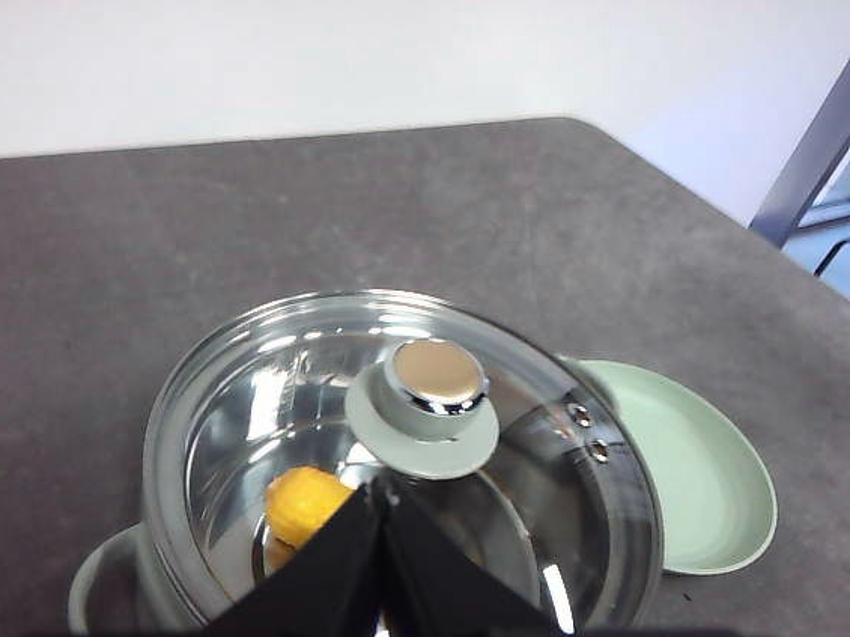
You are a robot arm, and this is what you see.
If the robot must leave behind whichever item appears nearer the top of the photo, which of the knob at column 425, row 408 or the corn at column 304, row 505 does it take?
the corn
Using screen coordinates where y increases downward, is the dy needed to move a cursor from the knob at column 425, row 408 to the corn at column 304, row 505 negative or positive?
positive
